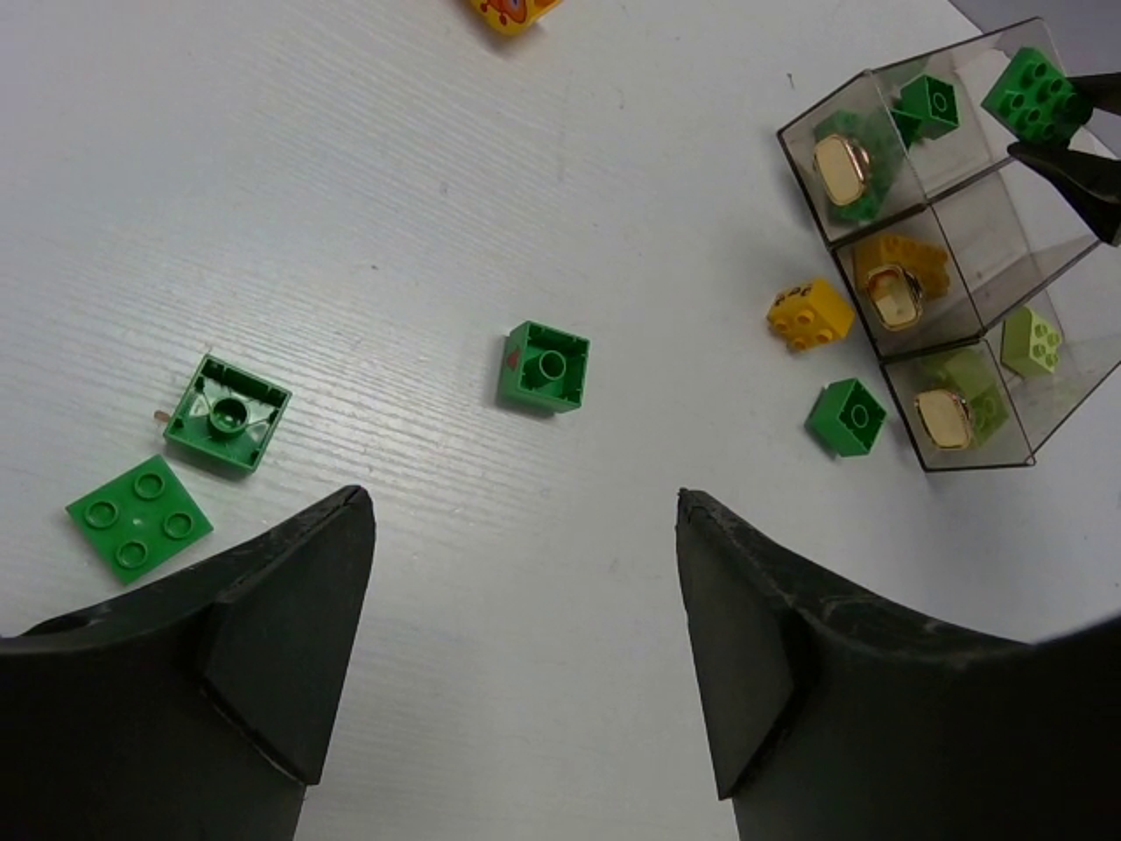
Given a 100 millimetres finger opening, is the yellow brick located at (810, 314) too wide?
A) No
B) Yes
A) No
From the small green brick located at (850, 416), in which camera directions and by how much does the yellow brick located at (810, 314) lie? Left/right, up/down, forward/back please.
A) 28 millimetres right, 55 millimetres down, 13 millimetres back
B) 28 millimetres left, 55 millimetres up, 13 millimetres back
C) 28 millimetres right, 55 millimetres up, 13 millimetres back
D) 28 millimetres left, 55 millimetres down, 13 millimetres back
B) 28 millimetres left, 55 millimetres up, 13 millimetres back
The gripper's maximum opening is 90 millimetres. Is the small green brick located at (850, 416) too wide to go between the fingers?
A) Yes
B) No
B) No
